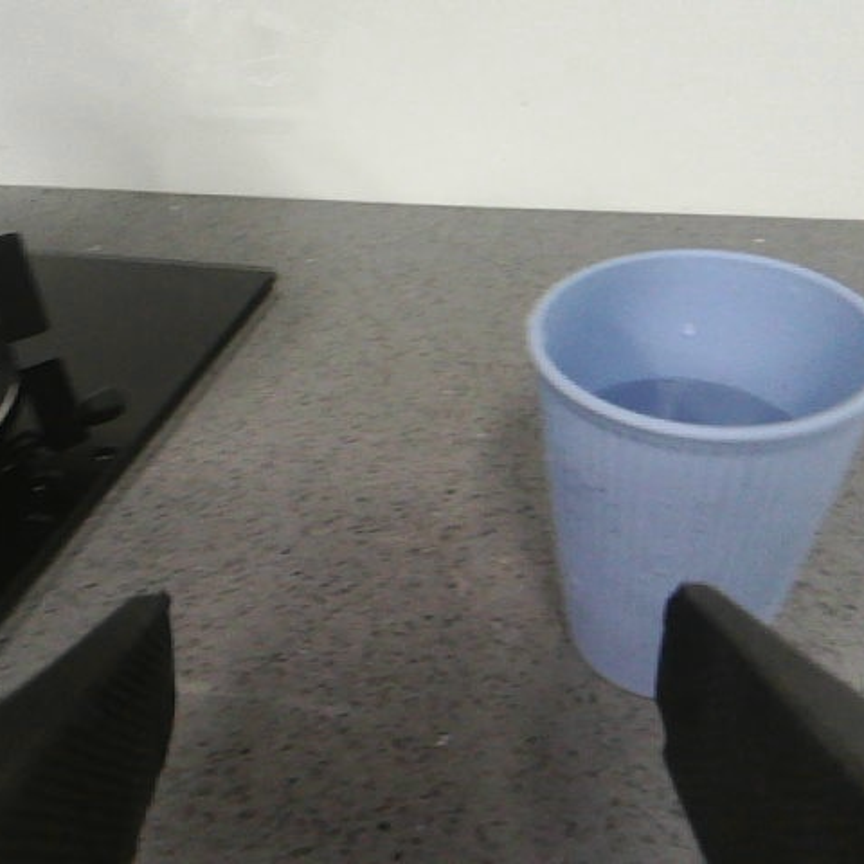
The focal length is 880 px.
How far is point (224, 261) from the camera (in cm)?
49.9
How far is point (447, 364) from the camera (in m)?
0.40
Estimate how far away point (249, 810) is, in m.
0.24
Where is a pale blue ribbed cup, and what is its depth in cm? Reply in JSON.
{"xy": [746, 368], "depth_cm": 24.7}
